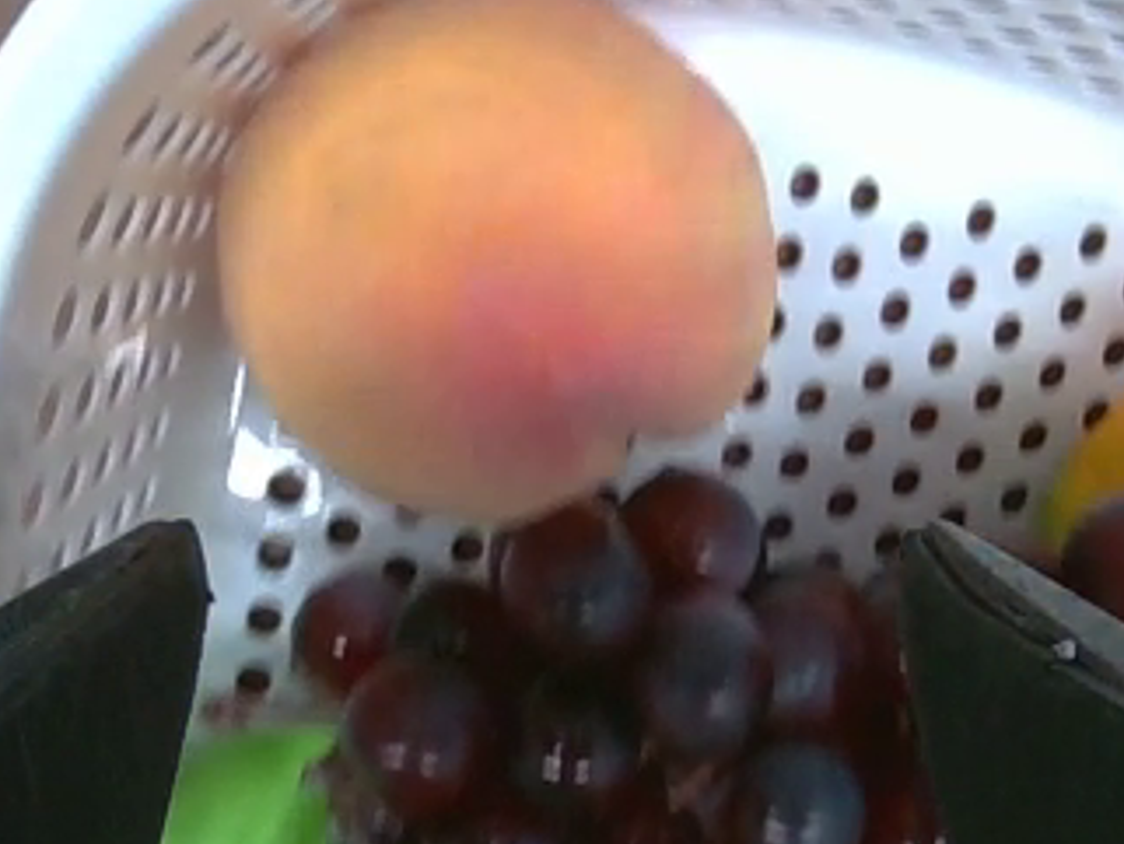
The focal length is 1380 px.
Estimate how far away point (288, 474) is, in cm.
23.0
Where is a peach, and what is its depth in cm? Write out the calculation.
Location: (491, 246)
Opposite edges: (254, 377), (727, 109)
Apparent span = √((727 - 254)² + (377 - 109)²) = 544 px
Real span ≈ 6.5 cm
Depth = focal length · real span / apparent span = 1380 · 6.5 / 544 = 16.5 cm
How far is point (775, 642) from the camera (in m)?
0.191
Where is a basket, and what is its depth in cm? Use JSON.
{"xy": [8, 222], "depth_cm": 13.4}
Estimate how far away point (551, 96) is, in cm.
15.6
